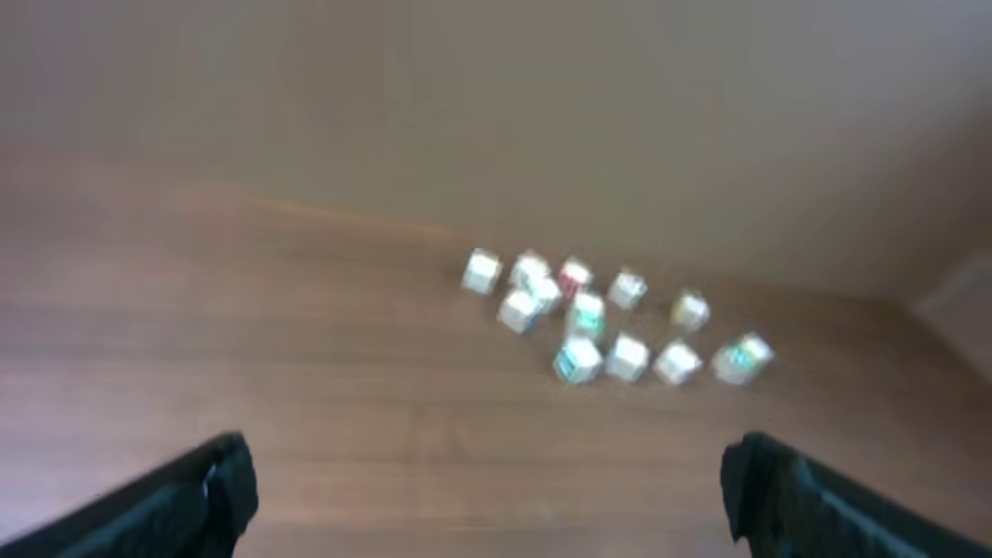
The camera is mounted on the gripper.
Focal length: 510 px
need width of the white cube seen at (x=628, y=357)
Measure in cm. 4.1 cm.
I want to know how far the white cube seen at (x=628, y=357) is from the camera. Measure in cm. 52.9 cm.
